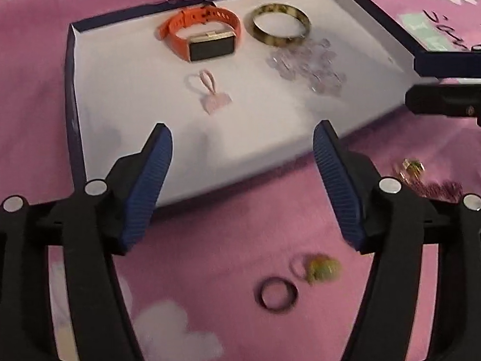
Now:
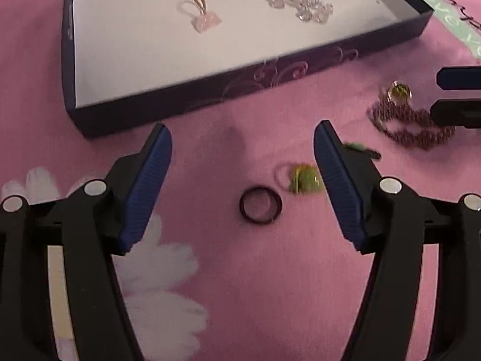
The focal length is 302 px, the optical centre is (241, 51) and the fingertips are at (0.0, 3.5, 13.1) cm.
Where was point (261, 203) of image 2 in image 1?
[278, 293]
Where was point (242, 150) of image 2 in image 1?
[259, 242]
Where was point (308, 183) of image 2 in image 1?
[322, 273]
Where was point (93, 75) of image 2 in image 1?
[102, 161]
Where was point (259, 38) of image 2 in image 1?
[271, 118]
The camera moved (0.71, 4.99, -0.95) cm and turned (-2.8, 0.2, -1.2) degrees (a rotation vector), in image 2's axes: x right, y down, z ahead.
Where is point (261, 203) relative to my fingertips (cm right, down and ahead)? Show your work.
Same point in image 1: (278, 293)
Lens distortion: too large to triangulate
Depth by eye ≈ 14.4 cm
Right of the camera ≈ 1.0 cm
Down from the camera ≈ 8.0 cm
From the fingertips = (right, down, depth) - fingertips = (1.0, 8.0, 14.4) - (0.0, 3.5, 13.1) = (1.0, 4.5, 1.3) cm
Is that point where the fingertips would close? no
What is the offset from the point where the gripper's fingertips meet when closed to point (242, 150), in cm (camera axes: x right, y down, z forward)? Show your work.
Same point in image 1: (259, 242)
Lens distortion: too large to triangulate
Depth by eye ≈ 16.7 cm
Right of the camera = (x - centre x) · depth / focal length = (242 - 241) · 16.7 / 302 = 0.1 cm
Down from the camera = (y - centre y) · depth / focal length = (150 - 51) · 16.7 / 302 = 5.5 cm
From the fingertips = (right, down, depth) - fingertips = (0.1, 5.5, 16.7) - (0.0, 3.5, 13.1) = (0.1, 2.0, 3.6) cm
Is that point where the fingertips would close? no
